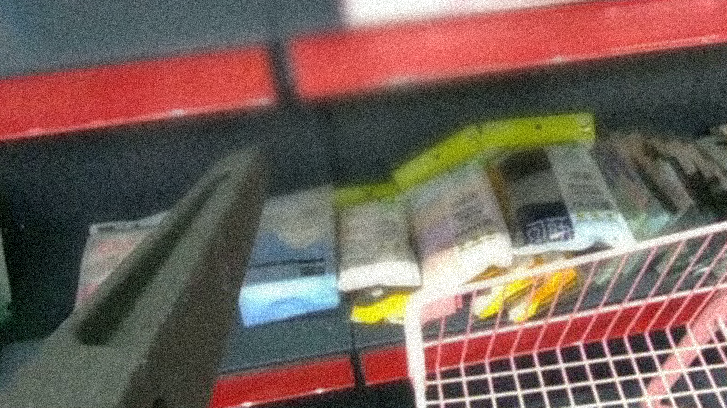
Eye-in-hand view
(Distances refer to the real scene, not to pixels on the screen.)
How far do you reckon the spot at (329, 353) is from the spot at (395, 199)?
0.236 meters
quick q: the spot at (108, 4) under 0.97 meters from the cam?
yep
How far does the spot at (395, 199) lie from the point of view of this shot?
0.861 meters
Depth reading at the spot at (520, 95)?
0.840 meters
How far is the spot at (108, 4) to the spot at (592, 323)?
0.603 meters
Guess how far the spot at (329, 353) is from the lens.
0.734 meters
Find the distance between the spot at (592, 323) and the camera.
0.725 meters
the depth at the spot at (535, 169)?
0.784 meters
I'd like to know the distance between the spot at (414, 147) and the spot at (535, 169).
0.182 meters
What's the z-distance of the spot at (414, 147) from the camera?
0.880 meters
